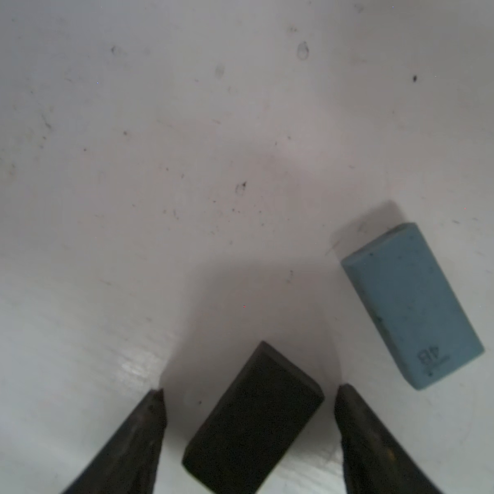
> Which way, up or down in the image, would the blue eraser at 392,270 have to slide to end up at the dark eraser at 269,404?
Down.
> width of the blue eraser at 392,270 less than 1 cm?
No.
> Seen in the photo, is the blue eraser at 392,270 positioned left or right of the dark eraser at 269,404?
Right.
